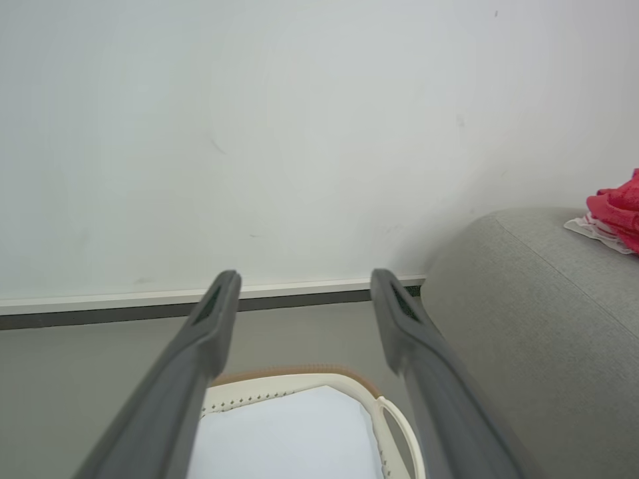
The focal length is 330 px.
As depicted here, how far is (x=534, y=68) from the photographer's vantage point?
58.7 cm

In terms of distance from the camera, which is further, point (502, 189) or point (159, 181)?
point (502, 189)

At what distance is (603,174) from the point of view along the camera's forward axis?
32.11 inches

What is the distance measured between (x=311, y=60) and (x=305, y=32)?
0.036 meters

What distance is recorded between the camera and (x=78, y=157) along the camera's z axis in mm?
437

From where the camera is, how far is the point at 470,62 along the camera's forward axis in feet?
1.788

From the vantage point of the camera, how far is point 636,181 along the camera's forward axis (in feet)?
1.555

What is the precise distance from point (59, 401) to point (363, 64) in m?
0.703

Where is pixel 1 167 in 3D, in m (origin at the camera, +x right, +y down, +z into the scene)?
(-0.435, -0.099, 0.411)

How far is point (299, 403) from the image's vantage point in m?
0.466

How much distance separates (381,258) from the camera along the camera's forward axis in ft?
2.469

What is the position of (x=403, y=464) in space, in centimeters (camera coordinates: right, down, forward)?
(10.2, 27.4, 38.9)

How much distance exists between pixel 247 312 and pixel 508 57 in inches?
26.49

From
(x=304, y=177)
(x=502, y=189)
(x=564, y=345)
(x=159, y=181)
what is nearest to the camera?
(x=564, y=345)

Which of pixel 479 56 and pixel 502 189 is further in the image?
pixel 502 189

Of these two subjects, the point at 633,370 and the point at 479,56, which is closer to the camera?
the point at 633,370

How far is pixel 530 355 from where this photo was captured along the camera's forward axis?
1.520 ft

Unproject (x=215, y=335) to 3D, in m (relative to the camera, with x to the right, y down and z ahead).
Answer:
(-0.026, 0.024, 0.081)

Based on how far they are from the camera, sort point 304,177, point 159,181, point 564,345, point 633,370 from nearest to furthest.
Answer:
point 633,370 → point 564,345 → point 159,181 → point 304,177

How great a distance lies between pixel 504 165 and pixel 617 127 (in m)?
0.283

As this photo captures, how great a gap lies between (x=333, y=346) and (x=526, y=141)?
56.8 centimetres

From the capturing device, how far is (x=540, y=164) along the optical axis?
731 millimetres

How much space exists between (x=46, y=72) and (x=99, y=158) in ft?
0.382
